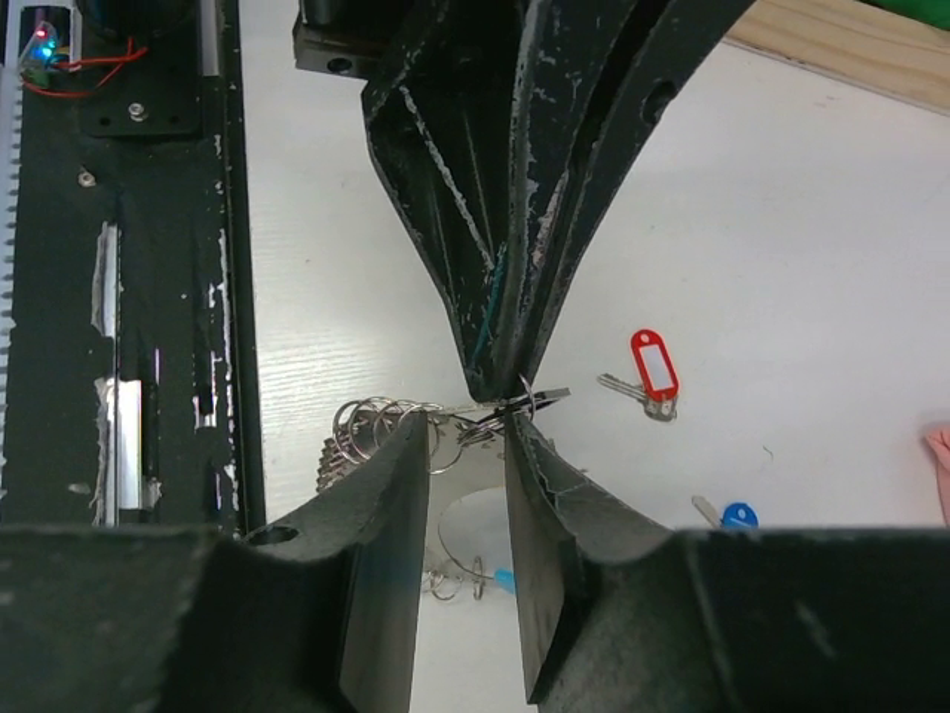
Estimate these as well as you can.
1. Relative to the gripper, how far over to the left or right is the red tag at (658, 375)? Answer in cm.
Right by 11.8 centimeters.
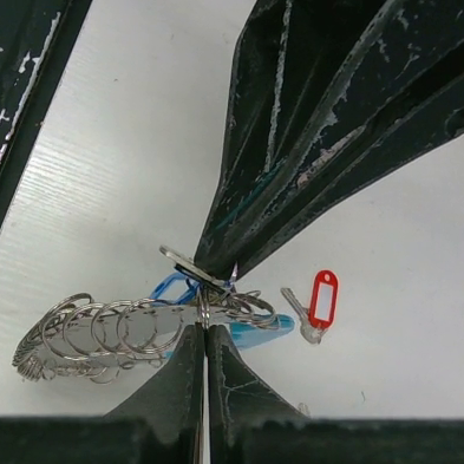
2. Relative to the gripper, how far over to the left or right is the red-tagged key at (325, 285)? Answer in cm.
Right by 9.3 centimeters.
